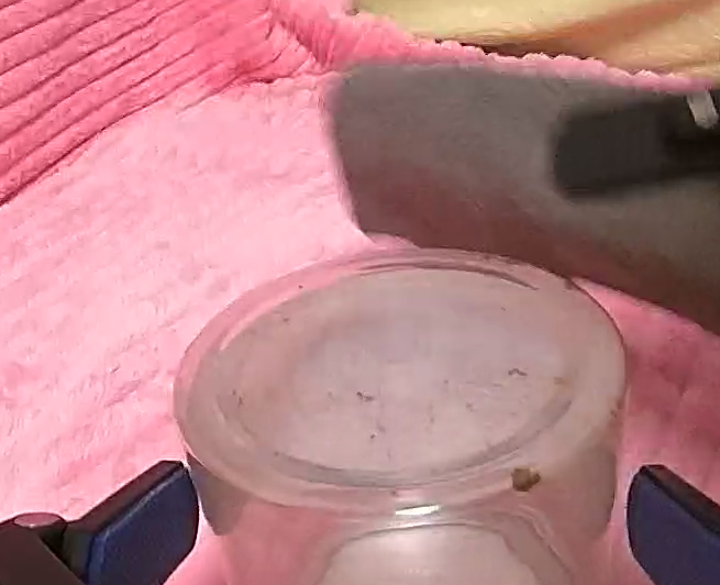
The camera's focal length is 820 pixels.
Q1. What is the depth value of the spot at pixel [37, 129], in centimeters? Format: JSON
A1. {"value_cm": 48.8}

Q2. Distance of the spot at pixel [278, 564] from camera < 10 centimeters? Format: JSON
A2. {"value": false}

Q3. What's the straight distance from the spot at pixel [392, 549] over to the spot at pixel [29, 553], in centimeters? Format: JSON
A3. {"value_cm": 5.1}

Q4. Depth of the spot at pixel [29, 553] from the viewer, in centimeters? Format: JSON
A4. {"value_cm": 9.1}

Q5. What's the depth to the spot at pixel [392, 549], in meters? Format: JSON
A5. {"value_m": 0.114}

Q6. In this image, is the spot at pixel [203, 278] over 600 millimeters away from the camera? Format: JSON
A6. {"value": false}

